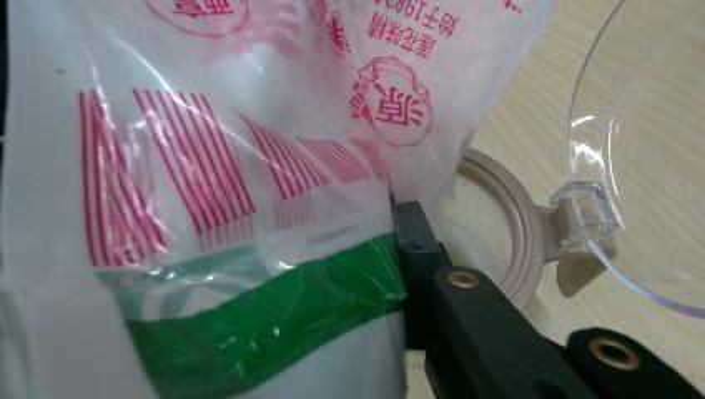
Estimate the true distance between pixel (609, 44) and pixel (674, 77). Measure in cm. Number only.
22.1
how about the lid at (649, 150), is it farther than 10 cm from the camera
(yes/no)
yes
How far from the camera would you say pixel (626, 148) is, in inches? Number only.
9.1
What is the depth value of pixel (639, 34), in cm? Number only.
9.7
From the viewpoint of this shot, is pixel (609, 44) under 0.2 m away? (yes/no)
yes
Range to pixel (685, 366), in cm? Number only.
17.3
